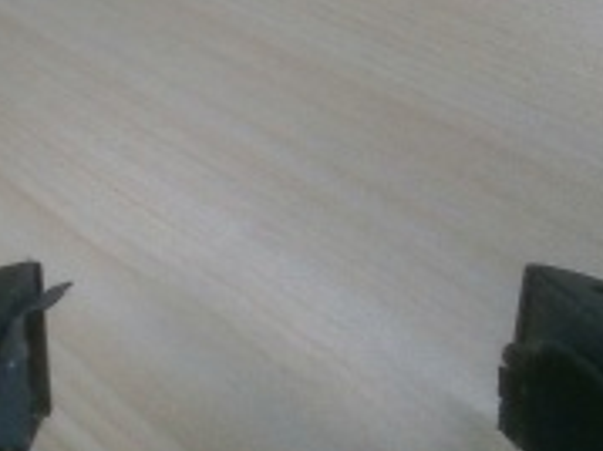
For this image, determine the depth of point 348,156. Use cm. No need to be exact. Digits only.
16
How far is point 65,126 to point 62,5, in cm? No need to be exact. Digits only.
4
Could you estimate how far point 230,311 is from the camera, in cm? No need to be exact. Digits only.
14
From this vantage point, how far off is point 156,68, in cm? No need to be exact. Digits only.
17
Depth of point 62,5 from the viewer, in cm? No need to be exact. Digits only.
19
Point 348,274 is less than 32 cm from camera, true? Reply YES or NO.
YES
